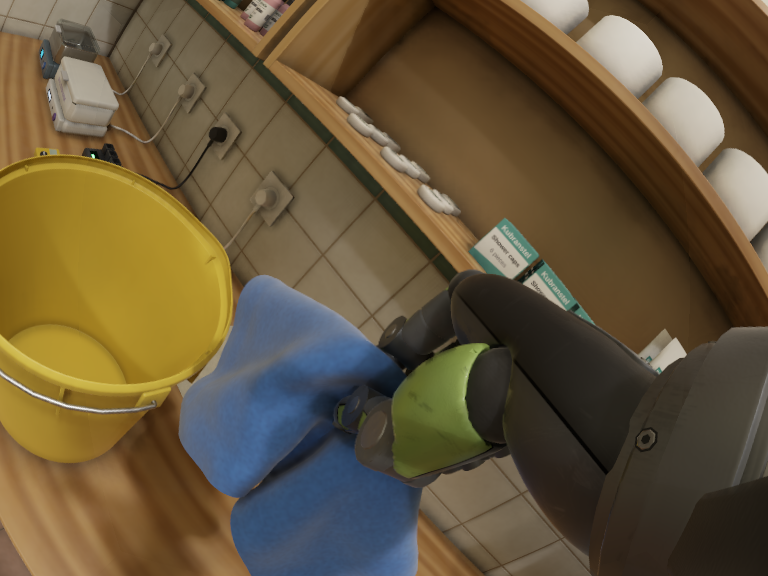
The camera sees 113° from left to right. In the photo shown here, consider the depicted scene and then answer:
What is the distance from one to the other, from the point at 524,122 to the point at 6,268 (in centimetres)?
74.0

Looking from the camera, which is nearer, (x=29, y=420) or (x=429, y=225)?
(x=29, y=420)

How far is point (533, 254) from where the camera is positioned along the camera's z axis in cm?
42.7

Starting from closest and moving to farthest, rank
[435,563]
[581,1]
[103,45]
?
1. [581,1]
2. [435,563]
3. [103,45]

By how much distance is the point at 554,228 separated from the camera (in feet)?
1.851

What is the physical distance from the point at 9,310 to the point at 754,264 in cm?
87.7

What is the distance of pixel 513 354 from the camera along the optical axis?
8.5cm

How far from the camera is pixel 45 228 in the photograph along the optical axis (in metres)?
0.323

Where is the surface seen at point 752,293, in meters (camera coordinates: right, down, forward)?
(0.450, 0.007, 0.325)

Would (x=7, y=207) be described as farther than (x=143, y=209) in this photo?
No

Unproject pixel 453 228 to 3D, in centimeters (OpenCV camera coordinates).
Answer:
(9.1, -7.8, 49.8)

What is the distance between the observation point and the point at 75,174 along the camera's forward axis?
12.49 inches

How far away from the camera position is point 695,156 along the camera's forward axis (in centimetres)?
34.6

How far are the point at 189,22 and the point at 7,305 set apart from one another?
935 millimetres

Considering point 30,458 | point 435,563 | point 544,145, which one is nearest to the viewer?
point 30,458

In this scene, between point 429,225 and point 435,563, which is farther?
point 435,563

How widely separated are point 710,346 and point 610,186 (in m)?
0.576

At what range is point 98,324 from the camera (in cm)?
45.0

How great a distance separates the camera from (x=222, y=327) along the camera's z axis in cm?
34.9

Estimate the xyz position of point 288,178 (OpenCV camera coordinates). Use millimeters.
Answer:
(-193, -221, 750)

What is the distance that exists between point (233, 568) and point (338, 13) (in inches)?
30.94

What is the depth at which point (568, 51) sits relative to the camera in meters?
0.348

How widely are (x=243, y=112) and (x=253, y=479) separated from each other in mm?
831
